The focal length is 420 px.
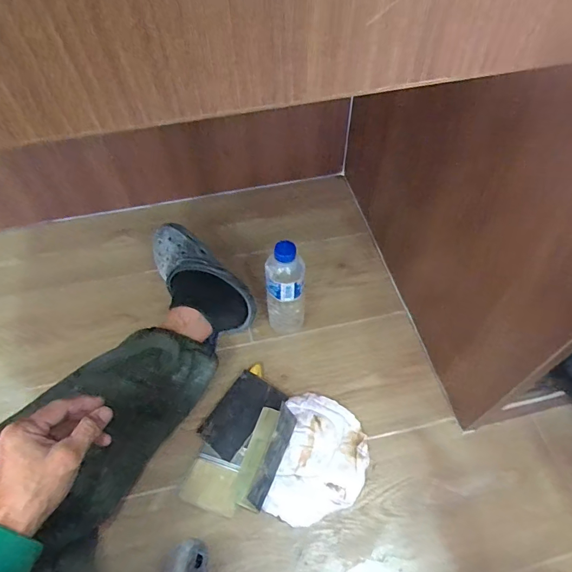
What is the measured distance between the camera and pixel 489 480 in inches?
23.80

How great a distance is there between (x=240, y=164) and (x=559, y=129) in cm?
69.9

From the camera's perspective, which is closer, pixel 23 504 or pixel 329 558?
pixel 23 504

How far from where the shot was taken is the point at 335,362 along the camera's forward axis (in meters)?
0.724

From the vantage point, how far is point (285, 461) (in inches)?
24.24

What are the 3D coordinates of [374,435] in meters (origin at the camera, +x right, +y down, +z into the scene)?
(0.136, 0.231, 0.644)

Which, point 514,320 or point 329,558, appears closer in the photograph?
point 514,320

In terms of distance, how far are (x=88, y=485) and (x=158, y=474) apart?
0.443 ft

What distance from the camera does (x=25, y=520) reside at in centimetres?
35.2

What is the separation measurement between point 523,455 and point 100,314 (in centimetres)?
76.4

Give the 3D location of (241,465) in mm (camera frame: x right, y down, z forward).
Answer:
(-64, 259, 600)

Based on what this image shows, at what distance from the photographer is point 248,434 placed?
0.631 meters

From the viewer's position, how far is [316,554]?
0.561 meters

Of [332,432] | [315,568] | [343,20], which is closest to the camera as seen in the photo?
[343,20]

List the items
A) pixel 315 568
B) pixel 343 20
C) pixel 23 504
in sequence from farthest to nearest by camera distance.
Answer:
pixel 315 568 > pixel 23 504 > pixel 343 20

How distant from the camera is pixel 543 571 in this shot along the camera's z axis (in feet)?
1.810

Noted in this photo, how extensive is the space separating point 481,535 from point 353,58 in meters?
0.652

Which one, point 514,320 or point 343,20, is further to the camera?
point 514,320

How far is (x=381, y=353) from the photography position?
2.383ft

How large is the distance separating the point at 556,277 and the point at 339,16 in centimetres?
37.6

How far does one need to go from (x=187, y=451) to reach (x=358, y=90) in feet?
1.970

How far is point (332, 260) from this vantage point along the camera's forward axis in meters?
0.859

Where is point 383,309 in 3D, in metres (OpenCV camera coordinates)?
(0.182, 0.043, 0.778)
